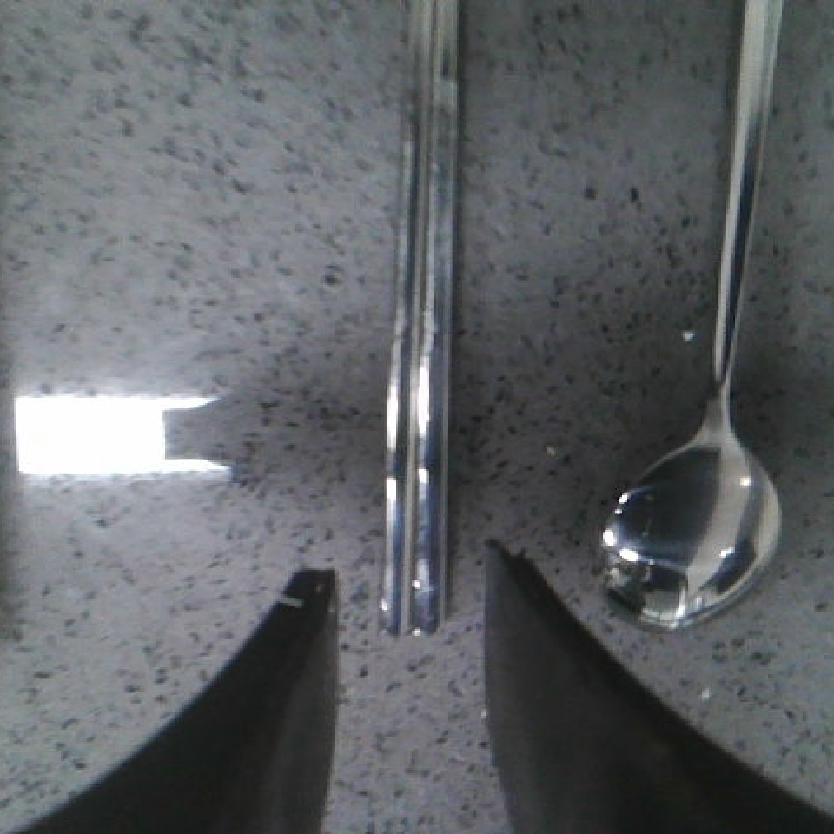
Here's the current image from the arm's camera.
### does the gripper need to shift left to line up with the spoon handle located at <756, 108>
no

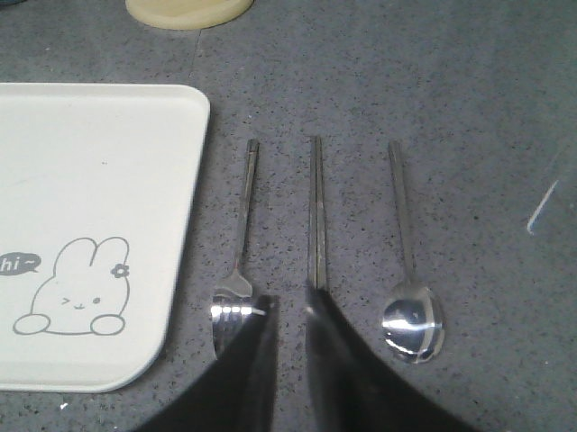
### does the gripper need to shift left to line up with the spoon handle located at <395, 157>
no

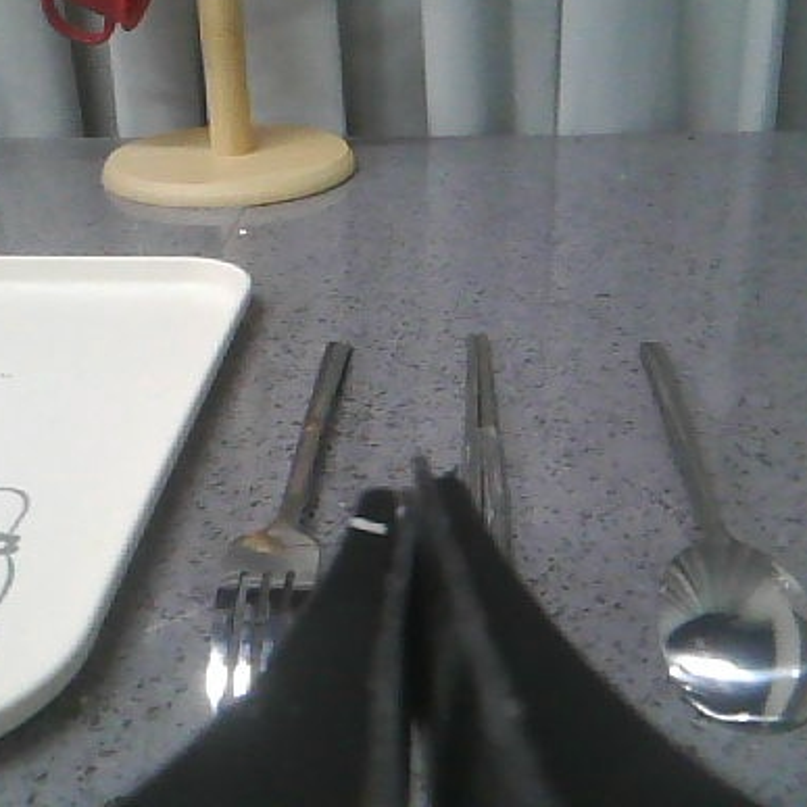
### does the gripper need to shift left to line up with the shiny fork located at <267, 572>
yes

